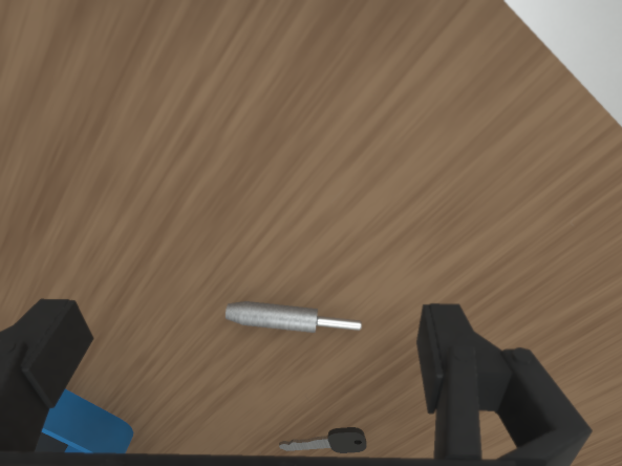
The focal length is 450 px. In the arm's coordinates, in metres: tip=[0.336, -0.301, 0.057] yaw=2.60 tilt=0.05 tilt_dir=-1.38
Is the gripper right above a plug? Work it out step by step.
Plug: at (284, 317)
Going straight down, the gripper lands at: (270, 254)
Offset right in the picture ≈ 0.005 m
Offset up in the picture ≈ -0.024 m
Picture right, in the arm's axes = (cos(yaw), sin(yaw)) = (cos(2.60), sin(2.60)) = (-0.857, 0.516)
Picture up, in the arm's axes = (-sin(yaw), cos(yaw)) = (-0.516, -0.857)
Move = offset right × picture right + offset up × picture up = 0.005 × (-0.857, 0.516) + (-0.024) × (-0.516, -0.857) = (0.008, 0.023) m
Target = tip + move = (0.336, -0.301) + (0.008, 0.023) = (0.344, -0.278) m
Distance to move = √(0.008² + 0.023²) = 0.024 m
Lined up (within 0.02 m)? 0.024 ≥ 0.02, so no
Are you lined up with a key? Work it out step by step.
Key: at (333, 441)
Going straight down, the gripper lands at: (270, 254)
Offset right in the picture ≈ 0.024 m
Offset up in the picture ≈ -0.117 m
Picture right, in the arm's axes = (cos(yaw), sin(yaw)) = (cos(2.60), sin(2.60)) = (-0.857, 0.516)
Picture up, in the arm's axes = (-sin(yaw), cos(yaw)) = (-0.516, -0.857)
Move = offset right × picture right + offset up × picture up = 0.024 × (-0.857, 0.516) + (-0.117) × (-0.516, -0.857) = (0.040, 0.113) m
Target = tip + move = (0.336, -0.301) + (0.040, 0.113) = (0.376, -0.188) m
Distance to move = √(0.040² + 0.113²) = 0.120 m
Lined up (within 0.02 m)? 0.120 ≥ 0.02, so no
